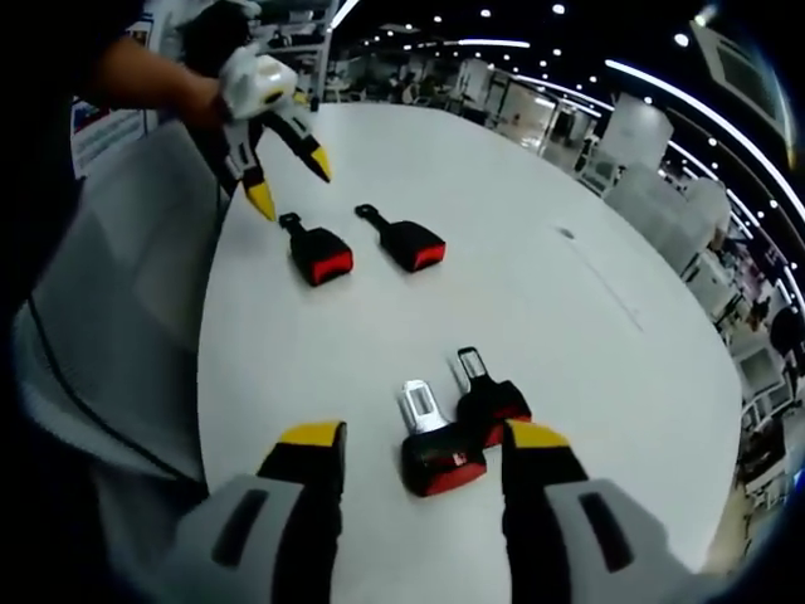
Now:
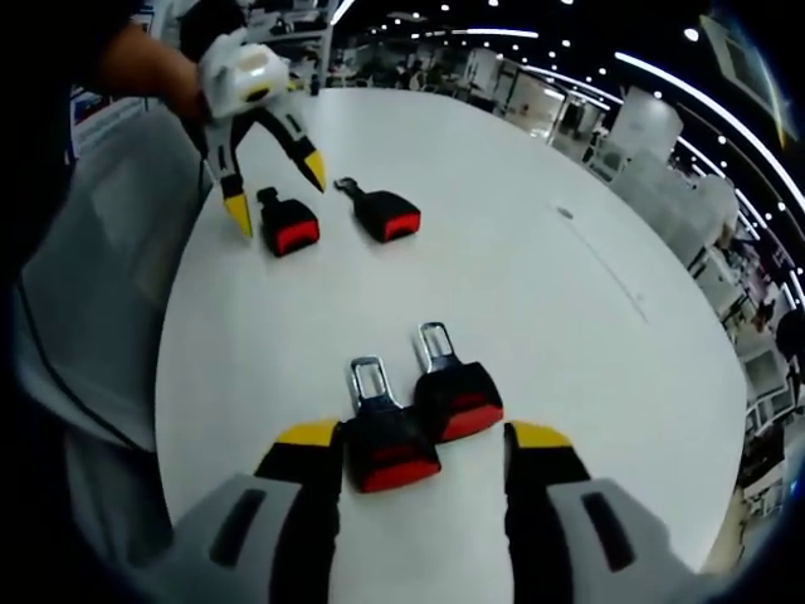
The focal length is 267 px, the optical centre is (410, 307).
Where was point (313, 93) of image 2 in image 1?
[313, 109]
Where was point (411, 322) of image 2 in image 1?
[447, 348]
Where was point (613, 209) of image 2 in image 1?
[608, 223]
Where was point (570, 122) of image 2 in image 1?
[561, 130]
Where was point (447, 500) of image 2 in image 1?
[489, 497]
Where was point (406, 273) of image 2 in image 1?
[436, 301]
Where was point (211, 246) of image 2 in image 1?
[239, 272]
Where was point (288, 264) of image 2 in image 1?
[325, 294]
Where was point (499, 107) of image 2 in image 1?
[491, 118]
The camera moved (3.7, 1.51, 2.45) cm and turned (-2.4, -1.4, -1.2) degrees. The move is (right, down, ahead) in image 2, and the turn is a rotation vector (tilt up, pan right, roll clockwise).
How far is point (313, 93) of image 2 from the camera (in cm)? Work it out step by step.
In image 1: (313, 109)
Lens distortion: too large to triangulate
Estimated depth ≈ 93.0 cm
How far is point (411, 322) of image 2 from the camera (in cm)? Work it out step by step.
In image 1: (447, 348)
Lens distortion: small
Without the rotation = (447, 348) rotated by (2.4, 1.4, 1.2) degrees = (453, 338)
Parallax in x = 453 − 411 = 42 px
Pixels from centre = 453 − 410 = 43 px
Depth = (focal length × move right − pixels from centre × move ahead) ÷ parallax = (267 × 3.7 − 43 × 2.45) ÷ 42 = (987.9 − 105.35) ÷ 42 = 882.55 ÷ 42 = 21.0 cm
